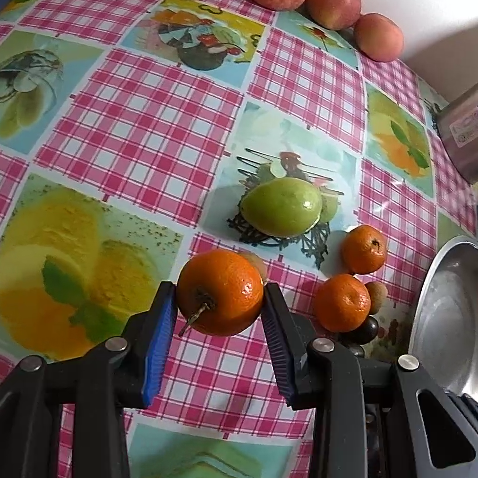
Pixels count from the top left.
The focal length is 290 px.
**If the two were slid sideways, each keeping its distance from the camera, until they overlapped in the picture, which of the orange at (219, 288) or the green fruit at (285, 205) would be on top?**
the orange

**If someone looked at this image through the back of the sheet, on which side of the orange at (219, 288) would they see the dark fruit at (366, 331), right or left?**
left

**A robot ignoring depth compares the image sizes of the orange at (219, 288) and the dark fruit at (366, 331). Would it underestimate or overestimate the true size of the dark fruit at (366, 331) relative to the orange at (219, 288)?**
underestimate

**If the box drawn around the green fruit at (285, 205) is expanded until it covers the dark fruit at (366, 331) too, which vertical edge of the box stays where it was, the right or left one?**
left

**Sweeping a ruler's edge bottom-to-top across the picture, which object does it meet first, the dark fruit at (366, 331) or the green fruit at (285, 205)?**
the dark fruit

